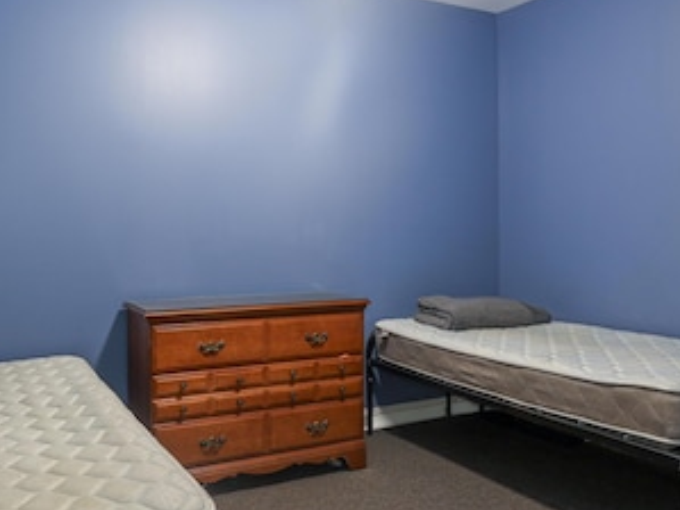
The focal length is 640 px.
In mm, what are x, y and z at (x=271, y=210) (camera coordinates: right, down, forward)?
(-387, -254, 3574)

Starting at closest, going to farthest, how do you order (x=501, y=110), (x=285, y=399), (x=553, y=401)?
(x=553, y=401) < (x=285, y=399) < (x=501, y=110)

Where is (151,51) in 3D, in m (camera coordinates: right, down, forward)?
(-0.97, -1.05, 3.22)

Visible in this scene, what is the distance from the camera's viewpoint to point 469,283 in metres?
4.21

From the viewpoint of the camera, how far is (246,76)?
3.46 meters

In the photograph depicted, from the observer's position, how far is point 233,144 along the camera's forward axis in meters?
3.44

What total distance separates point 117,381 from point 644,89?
3126 mm

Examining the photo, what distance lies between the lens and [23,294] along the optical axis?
299cm

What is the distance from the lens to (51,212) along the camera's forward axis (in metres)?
3.04

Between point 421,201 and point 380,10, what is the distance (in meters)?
1.20

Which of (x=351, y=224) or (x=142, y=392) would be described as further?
(x=351, y=224)

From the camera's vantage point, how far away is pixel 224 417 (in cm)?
290

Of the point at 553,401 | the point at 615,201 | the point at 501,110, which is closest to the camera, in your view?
the point at 553,401

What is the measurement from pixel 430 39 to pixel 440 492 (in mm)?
2690

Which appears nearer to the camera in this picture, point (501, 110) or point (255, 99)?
point (255, 99)

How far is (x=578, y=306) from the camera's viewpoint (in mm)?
3805

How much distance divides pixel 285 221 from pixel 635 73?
2054 mm

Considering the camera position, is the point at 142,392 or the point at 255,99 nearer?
the point at 142,392

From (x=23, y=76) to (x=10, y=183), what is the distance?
51 cm

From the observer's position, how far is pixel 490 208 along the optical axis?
429 centimetres

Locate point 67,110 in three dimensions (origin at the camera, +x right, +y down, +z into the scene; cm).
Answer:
(-133, -70, 305)

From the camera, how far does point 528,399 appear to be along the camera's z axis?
2.68 metres

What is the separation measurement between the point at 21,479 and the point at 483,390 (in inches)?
79.2
